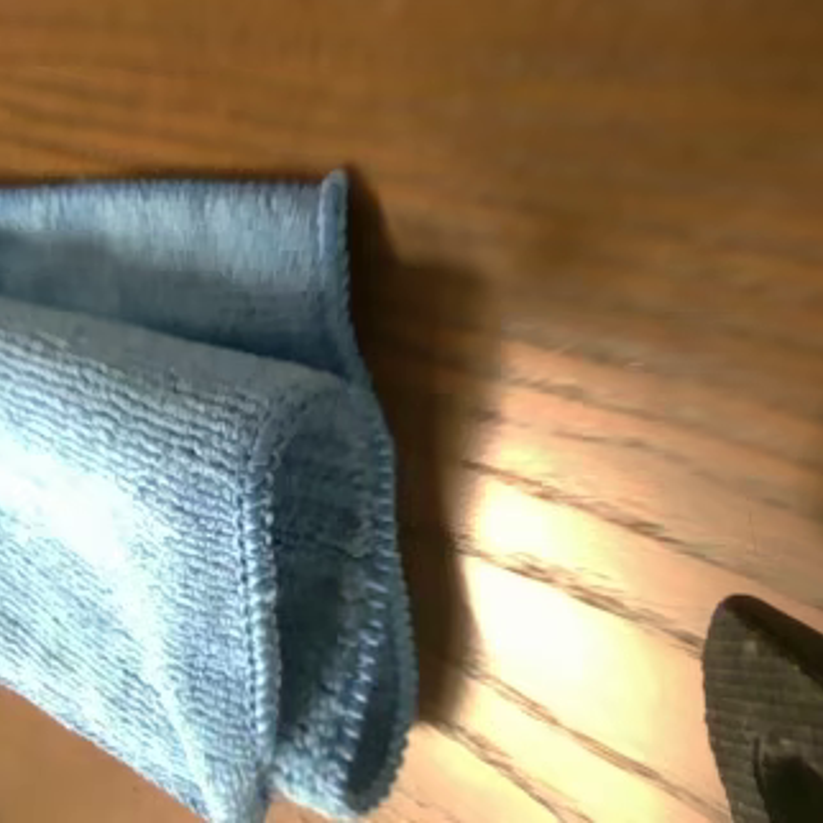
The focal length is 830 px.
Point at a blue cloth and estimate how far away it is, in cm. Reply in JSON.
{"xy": [62, 438], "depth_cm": 13.8}
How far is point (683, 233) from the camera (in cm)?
10.6
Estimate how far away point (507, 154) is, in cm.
11.7
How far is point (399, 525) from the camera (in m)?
0.144
